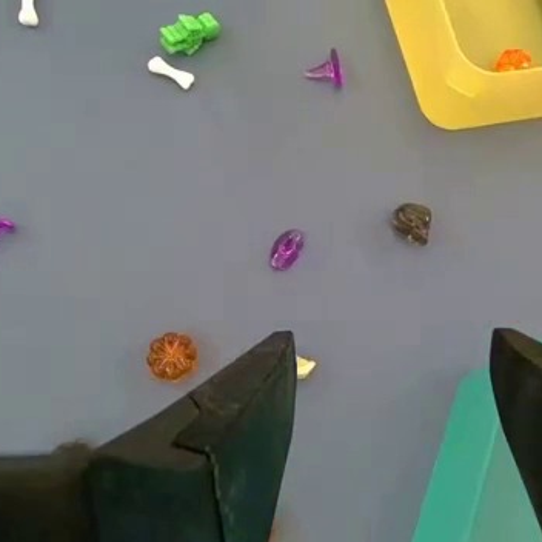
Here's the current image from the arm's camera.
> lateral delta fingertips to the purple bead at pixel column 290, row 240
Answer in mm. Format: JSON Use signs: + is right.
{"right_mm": -40}
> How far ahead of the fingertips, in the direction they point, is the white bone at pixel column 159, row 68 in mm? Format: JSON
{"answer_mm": 206}
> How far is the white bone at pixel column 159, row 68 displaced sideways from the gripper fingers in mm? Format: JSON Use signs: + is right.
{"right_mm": -114}
